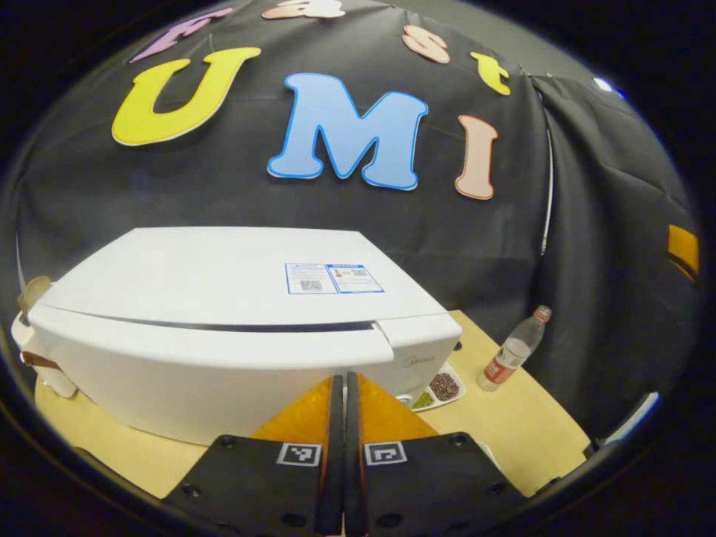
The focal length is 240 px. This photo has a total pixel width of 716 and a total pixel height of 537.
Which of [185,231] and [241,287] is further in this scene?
[185,231]

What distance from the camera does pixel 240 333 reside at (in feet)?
0.453

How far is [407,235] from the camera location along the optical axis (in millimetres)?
594

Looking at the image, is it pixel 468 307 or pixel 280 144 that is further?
pixel 468 307

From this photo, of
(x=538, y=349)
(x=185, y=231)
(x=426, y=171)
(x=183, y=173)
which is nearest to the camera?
(x=185, y=231)

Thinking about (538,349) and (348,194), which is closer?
(348,194)

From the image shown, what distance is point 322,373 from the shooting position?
0.135 meters

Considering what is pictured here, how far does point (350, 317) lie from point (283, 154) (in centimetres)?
41.5

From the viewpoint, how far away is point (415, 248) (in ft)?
2.027

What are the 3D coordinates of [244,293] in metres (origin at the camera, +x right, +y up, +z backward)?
(-0.095, -0.023, -0.182)

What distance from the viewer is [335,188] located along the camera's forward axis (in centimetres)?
48.8

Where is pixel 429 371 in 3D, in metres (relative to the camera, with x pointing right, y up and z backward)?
(0.069, -0.110, -0.200)

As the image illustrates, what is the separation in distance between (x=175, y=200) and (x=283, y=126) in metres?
0.281

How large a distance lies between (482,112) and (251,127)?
67.5cm

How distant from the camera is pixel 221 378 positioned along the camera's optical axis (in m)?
0.118

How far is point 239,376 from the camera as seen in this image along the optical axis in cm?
12.1

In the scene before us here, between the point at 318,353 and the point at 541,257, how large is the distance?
36.44 inches

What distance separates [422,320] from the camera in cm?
18.9

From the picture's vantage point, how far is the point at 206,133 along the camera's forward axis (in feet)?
1.081

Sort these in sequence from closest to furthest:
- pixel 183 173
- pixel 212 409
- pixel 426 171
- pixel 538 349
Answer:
pixel 212 409
pixel 183 173
pixel 426 171
pixel 538 349

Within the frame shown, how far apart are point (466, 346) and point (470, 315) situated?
0.824 feet

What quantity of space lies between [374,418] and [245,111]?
0.559m

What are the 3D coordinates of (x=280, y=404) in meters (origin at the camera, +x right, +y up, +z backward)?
(-0.056, -0.113, -0.141)
